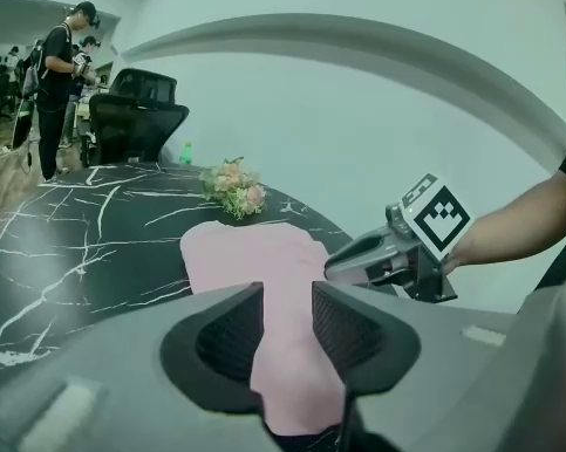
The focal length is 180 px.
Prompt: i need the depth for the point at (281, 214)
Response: 19.1 inches

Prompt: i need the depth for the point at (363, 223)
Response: 30.9 inches

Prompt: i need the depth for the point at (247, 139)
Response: 37.5 inches

